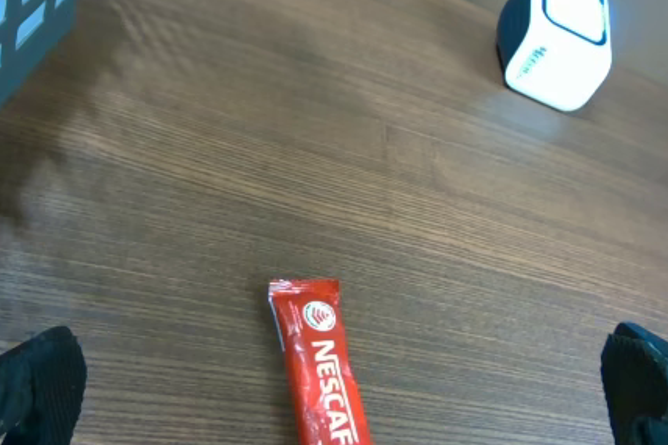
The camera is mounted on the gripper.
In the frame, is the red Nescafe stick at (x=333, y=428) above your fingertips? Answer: no
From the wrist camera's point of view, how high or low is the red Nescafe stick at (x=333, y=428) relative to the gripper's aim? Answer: down 9.6 centimetres
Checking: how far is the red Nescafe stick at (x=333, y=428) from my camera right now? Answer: 18.8 centimetres
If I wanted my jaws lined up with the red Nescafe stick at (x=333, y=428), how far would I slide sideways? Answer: left 0.4 centimetres
